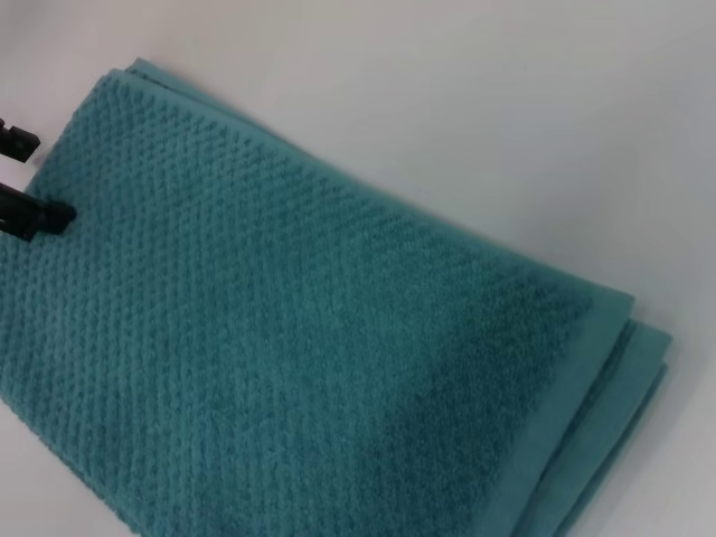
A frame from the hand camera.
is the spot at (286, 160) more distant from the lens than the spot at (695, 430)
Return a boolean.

True

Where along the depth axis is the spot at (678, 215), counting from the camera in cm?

28.7

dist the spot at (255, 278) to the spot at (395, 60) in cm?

12.1

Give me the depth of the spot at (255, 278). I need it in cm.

32.0

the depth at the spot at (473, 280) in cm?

29.2

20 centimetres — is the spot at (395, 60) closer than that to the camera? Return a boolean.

False

